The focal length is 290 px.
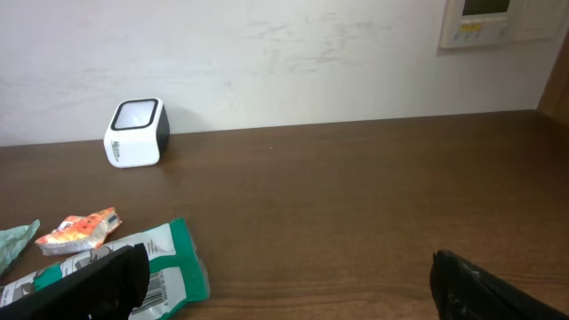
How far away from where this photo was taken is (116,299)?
0.270 ft

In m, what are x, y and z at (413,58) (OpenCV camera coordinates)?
(0.258, -0.197, 0.560)

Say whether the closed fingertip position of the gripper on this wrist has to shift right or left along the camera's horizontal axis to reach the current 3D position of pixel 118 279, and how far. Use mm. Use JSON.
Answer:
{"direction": "left", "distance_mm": 47}

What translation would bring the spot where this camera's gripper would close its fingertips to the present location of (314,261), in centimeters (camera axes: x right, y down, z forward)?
(3.5, 7.5, 21.2)

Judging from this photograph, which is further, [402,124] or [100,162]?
[402,124]

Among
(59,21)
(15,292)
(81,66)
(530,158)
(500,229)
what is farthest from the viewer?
(81,66)

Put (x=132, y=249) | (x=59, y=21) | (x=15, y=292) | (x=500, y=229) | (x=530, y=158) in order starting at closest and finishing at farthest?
(x=132, y=249)
(x=15, y=292)
(x=500, y=229)
(x=530, y=158)
(x=59, y=21)

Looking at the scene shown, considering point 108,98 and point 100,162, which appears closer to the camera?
point 100,162

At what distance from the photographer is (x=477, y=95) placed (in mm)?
601

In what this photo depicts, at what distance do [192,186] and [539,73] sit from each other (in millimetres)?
708

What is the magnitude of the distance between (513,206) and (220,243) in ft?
1.208

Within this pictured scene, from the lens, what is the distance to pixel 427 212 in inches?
14.26

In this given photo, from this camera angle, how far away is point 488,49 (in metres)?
0.553

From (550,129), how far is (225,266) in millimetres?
638

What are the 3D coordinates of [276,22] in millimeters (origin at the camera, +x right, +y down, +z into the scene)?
(-9, -249, 525)

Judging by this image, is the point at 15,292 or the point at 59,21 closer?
the point at 15,292

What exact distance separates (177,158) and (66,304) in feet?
1.627

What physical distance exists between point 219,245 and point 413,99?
19.53 inches

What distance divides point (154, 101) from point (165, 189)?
0.660ft

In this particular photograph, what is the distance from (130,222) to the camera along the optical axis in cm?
38.3

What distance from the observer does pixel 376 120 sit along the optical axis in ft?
2.061

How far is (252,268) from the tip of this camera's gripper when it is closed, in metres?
0.228

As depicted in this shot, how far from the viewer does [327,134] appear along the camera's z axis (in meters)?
0.582

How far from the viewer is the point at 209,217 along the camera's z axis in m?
0.383

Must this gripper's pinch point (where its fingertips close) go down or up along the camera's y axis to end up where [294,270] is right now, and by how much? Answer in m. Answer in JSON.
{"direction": "down", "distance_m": 0.081}

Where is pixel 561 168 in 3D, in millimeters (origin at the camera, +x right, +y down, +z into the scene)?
(417, 14, 427)

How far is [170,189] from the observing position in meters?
0.448
